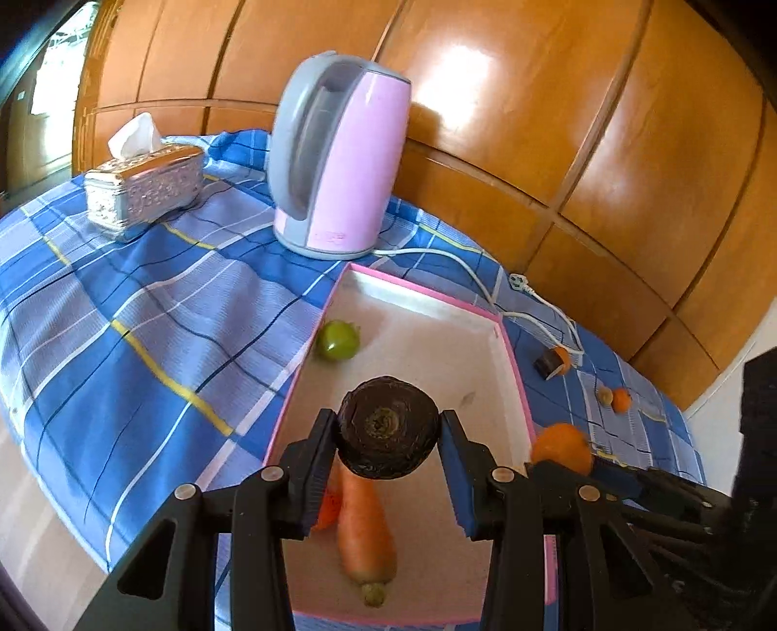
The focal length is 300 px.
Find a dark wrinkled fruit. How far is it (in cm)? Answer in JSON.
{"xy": [387, 432], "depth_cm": 10.6}
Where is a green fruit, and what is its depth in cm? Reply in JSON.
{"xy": [338, 338], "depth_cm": 22.2}
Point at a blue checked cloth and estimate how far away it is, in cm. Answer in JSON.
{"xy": [149, 358], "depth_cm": 17.2}
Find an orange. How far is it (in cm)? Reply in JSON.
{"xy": [562, 443], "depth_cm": 13.1}
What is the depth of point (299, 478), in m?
0.074
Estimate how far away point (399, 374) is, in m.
0.253
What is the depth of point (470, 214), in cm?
47.6
